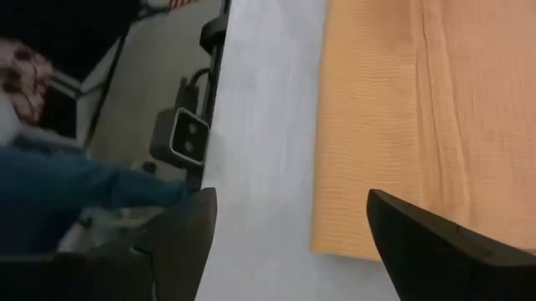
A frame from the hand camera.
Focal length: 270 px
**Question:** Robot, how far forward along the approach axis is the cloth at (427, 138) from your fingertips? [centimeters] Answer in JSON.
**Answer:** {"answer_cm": 8.3}

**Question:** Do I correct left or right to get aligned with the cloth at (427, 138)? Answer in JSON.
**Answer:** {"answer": "right"}

